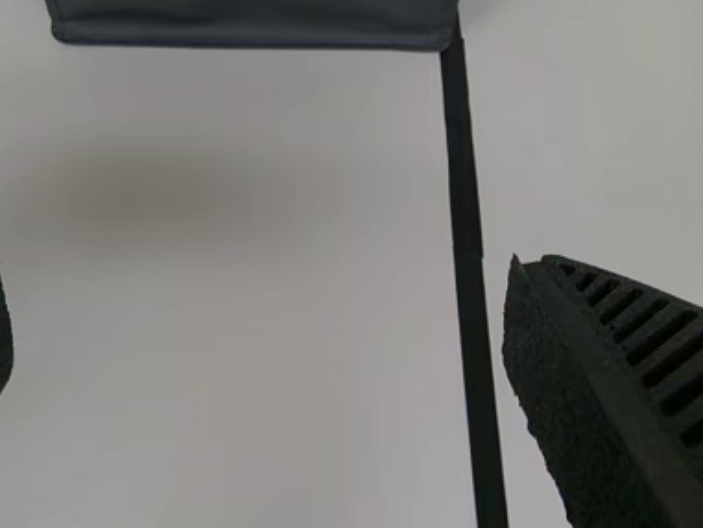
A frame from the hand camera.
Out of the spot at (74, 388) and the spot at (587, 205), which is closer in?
The spot at (74, 388)
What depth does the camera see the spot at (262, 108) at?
Approx. 19.8 in
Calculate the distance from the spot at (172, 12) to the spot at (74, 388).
Approx. 10.3 in
